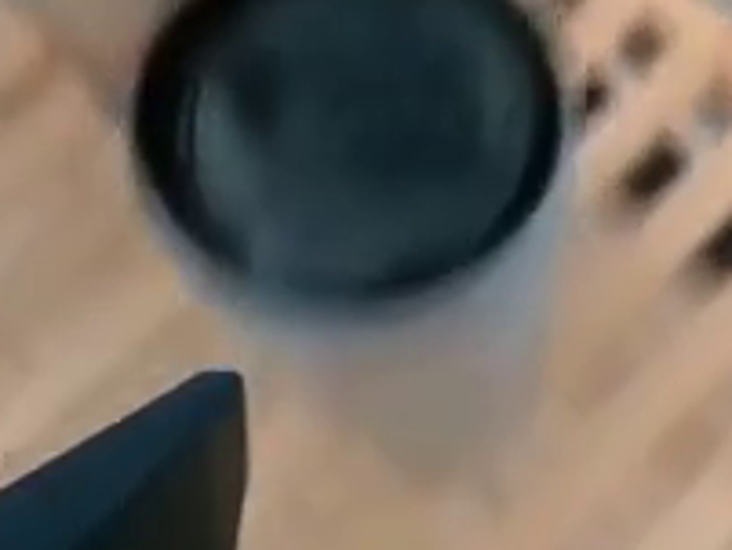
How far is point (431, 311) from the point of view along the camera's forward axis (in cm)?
14.8

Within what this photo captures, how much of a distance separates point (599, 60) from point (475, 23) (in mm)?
174

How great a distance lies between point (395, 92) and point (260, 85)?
1.7 cm

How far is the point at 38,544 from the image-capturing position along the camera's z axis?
0.07 metres

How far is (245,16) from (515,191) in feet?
0.14

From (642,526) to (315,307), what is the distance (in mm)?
171

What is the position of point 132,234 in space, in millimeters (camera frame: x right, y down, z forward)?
(-61, -11, 318)

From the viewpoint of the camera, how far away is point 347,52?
15.1 centimetres

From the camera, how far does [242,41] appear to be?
0.15 metres

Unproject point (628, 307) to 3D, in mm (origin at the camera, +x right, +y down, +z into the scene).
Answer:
(68, 8, 298)

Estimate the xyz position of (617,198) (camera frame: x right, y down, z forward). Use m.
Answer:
(0.068, -0.021, 0.310)

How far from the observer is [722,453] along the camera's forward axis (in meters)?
0.28

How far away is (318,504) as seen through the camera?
29.2 centimetres

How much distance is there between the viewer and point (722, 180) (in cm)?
30.0

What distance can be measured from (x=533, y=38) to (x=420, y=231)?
0.03m

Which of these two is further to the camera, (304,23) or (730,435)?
(730,435)

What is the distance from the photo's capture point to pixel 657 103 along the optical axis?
0.31 m

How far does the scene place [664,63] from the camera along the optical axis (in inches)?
12.26
